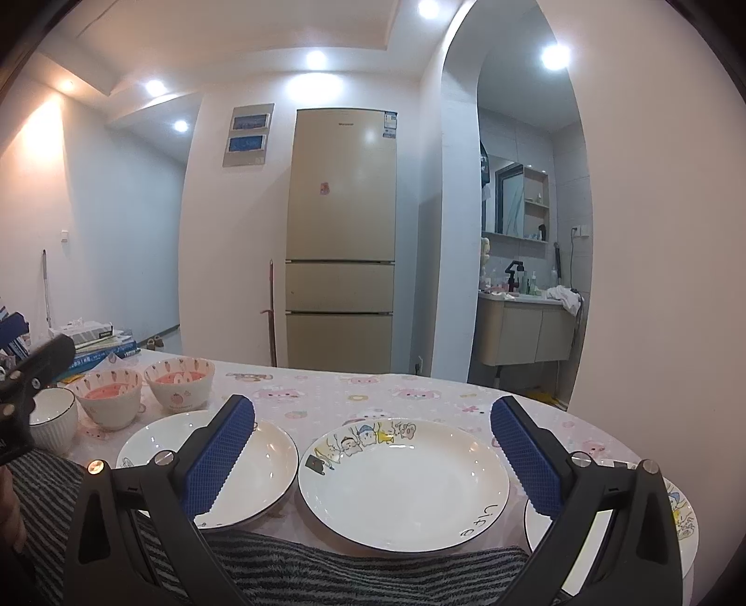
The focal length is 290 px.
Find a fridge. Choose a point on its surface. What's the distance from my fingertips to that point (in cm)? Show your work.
Where the fingertips would meet: at (374, 393), depth ≈ 12.9 cm
Fridge: at (343, 169), depth ≈ 125.7 cm
Forward = object depth − fingertip depth = 125.7 − 12.9 = 112.8 cm
Right of the fingertips ≈ -14.2 cm
Down from the fingertips ≈ -73.6 cm
Straight-line distance = √(forward² + right² + down²) = √(112.8² + (-14.2)² + (-73.6)²) = 135.4 cm
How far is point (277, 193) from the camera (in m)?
1.70
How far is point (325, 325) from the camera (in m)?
1.37
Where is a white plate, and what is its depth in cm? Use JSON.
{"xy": [392, 485], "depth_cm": 26.2}
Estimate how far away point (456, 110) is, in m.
1.32
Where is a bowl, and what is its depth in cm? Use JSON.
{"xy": [175, 375], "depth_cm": 40.1}
